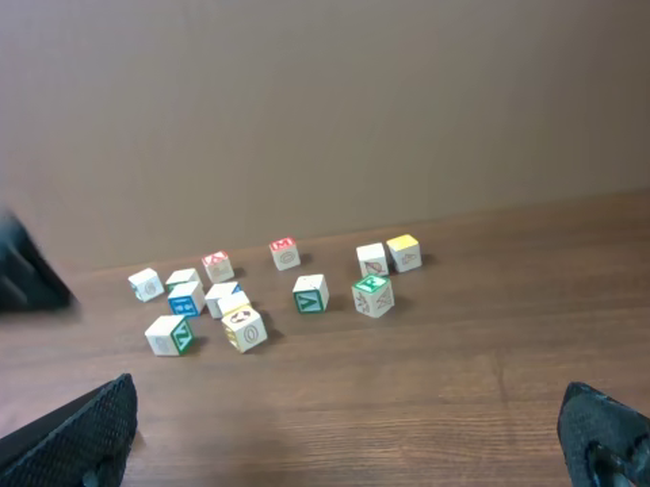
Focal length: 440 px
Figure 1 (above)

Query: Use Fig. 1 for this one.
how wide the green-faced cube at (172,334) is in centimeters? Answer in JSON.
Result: {"answer_cm": 4}
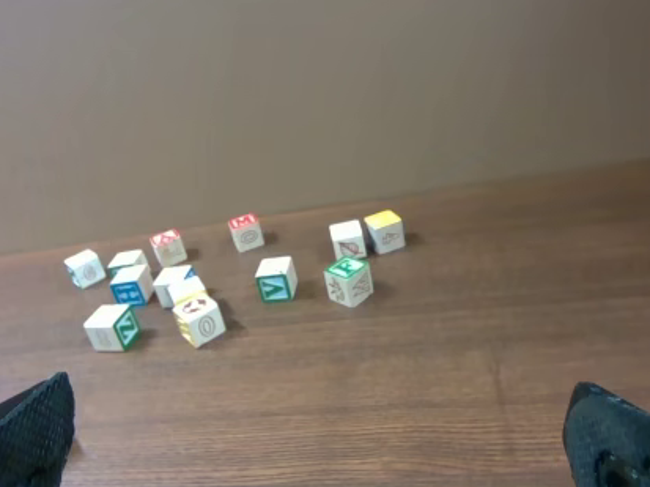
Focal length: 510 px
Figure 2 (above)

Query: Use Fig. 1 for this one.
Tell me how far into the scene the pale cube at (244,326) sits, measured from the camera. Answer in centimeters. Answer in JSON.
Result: {"answer_cm": 42}
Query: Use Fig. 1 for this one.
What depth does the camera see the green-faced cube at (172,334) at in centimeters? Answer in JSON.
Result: {"answer_cm": 44}
